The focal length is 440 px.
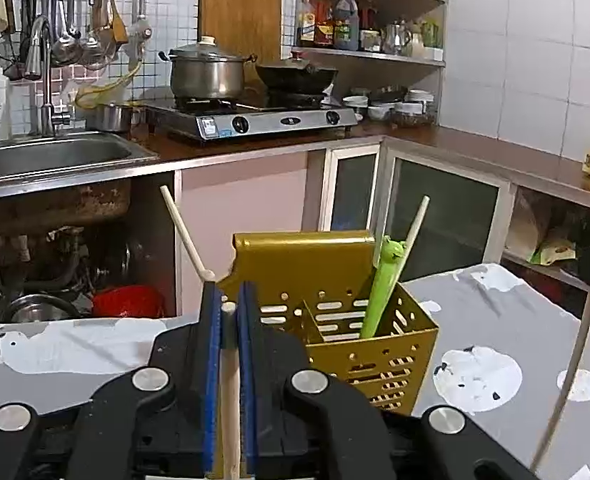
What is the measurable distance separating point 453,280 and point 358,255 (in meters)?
0.329

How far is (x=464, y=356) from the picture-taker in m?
0.446

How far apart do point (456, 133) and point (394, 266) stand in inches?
70.37

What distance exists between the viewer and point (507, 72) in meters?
1.745

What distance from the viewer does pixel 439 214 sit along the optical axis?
159.0 cm

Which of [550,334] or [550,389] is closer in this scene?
[550,389]

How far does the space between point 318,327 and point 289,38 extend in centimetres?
185.8

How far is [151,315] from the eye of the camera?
1312 millimetres

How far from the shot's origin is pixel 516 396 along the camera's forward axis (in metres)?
0.386

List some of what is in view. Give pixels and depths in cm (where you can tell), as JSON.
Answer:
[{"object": "green frog-handled utensil", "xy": [383, 285], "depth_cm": 32.7}, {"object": "yellow perforated utensil caddy", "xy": [361, 346], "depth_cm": 26.5}, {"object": "pale wooden stick", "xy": [231, 455]}, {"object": "sink", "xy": [52, 156], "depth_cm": 106.5}]

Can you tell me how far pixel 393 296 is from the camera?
338 mm

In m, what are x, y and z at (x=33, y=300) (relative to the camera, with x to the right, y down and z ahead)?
(-0.759, 0.198, 1.134)

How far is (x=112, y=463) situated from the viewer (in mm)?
56

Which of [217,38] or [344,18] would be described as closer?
[217,38]

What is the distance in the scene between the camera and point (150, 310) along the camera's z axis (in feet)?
4.327

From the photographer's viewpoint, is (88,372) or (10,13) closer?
(88,372)

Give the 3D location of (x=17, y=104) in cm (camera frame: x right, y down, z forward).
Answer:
(-89.7, -42.9, 118.1)

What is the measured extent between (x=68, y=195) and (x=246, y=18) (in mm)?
1141
